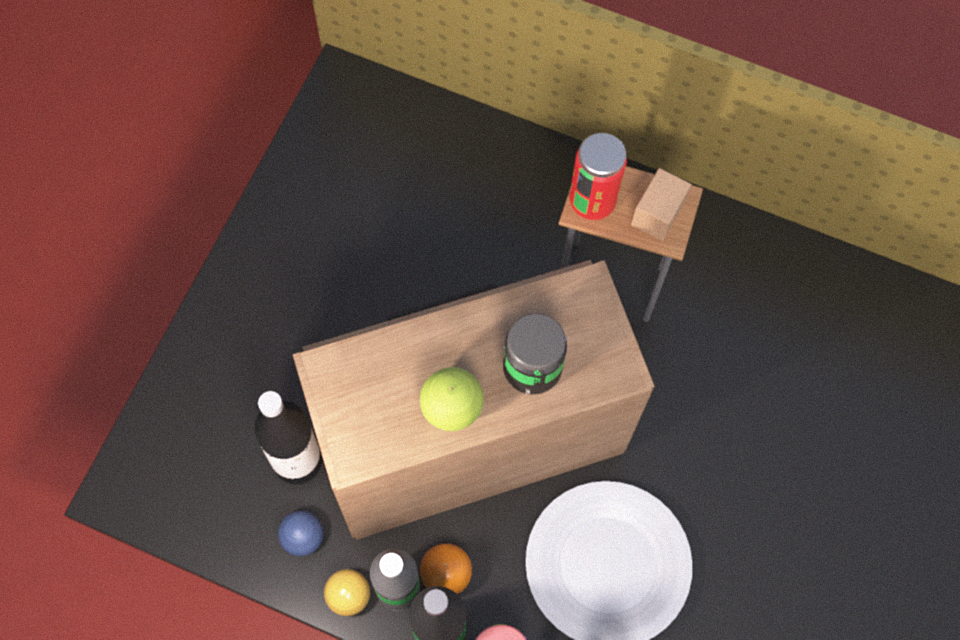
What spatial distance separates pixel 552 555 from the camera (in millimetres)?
1920

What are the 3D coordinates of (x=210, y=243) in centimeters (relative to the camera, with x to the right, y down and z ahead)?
(-59.4, -16.9, 282.8)

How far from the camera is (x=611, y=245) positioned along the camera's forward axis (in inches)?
83.14

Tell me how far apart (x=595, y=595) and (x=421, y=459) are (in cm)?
42.3

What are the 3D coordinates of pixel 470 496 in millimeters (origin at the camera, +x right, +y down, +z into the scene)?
(-14, 264, 1916)

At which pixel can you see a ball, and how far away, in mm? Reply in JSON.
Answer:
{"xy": [347, 592], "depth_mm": 1839}

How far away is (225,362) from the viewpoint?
2032mm

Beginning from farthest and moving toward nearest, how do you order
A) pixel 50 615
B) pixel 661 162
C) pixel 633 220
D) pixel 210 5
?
pixel 210 5
pixel 50 615
pixel 661 162
pixel 633 220

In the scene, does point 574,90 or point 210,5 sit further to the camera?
point 210,5

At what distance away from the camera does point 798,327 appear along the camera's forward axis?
2.064 meters

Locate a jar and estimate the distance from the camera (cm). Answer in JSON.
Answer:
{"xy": [534, 353], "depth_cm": 158.8}

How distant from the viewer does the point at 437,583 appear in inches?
72.83

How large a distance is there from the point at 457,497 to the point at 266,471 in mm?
306

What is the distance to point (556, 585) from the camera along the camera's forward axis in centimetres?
190.4

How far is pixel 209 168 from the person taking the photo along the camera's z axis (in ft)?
9.494

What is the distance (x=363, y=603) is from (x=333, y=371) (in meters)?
0.380

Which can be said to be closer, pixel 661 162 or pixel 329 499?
pixel 329 499

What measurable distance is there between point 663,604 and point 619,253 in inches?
22.55

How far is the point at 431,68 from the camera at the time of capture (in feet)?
7.128
